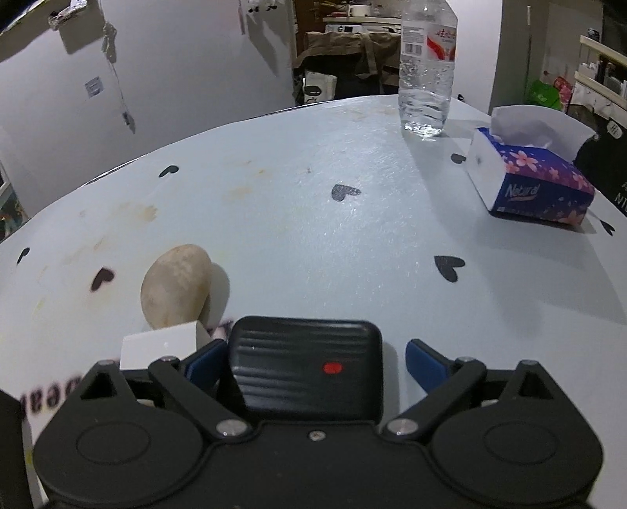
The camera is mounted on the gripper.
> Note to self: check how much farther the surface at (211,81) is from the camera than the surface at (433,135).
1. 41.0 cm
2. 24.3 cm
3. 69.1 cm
1
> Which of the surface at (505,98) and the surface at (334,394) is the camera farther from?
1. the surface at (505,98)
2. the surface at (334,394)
1
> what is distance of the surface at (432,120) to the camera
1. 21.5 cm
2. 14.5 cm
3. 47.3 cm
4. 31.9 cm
4
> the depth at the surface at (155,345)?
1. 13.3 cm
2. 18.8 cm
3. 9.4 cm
1
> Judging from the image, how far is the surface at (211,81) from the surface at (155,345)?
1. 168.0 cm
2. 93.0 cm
2
